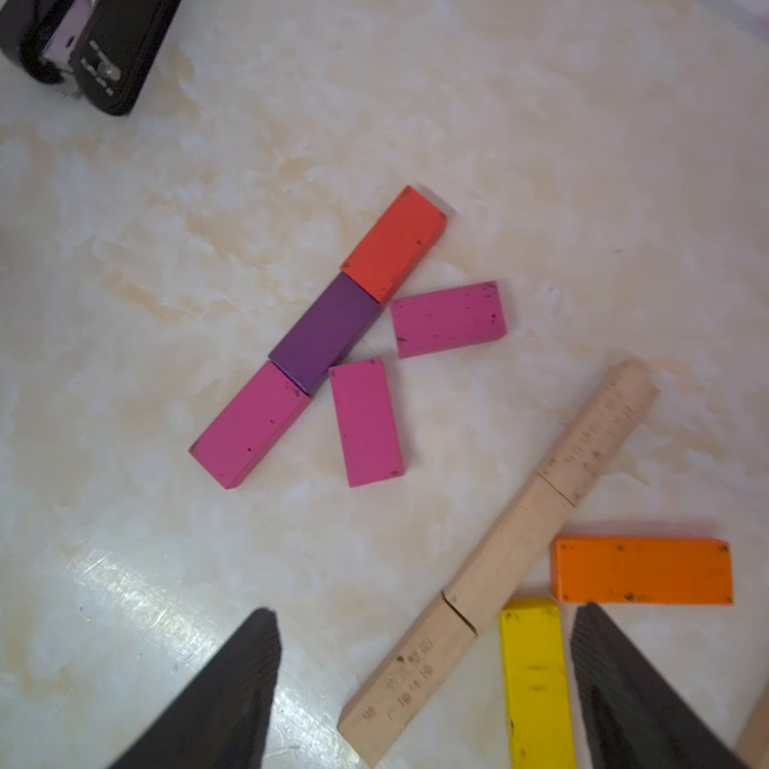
Align with the magenta block at (249,427): left or right?
left
Estimate how far from the lens the yellow block at (534,680) is. Use centimetres.
20.9
Which direction, left or right, aligns the end effector with the yellow block at (534,680)?
right
For alignment with the red block at (393,241), how should the TCP move across and up or down in its own frame, in centimetres?
1.6 to the left; 4.7 up
Depth estimate for the purple block at (326,334), please. Use centimetres.
23.3
lateral/vertical alignment correction for the purple block at (326,334)
Use centimetres.
5.2 to the left; 0.7 up
Which side would I find the orange block at (640,571) on relative to my fingers, left or right?
right
Would the gripper still be short of the magenta block at (249,427) after advancing 9.9 centimeters in the direction it points?
Yep
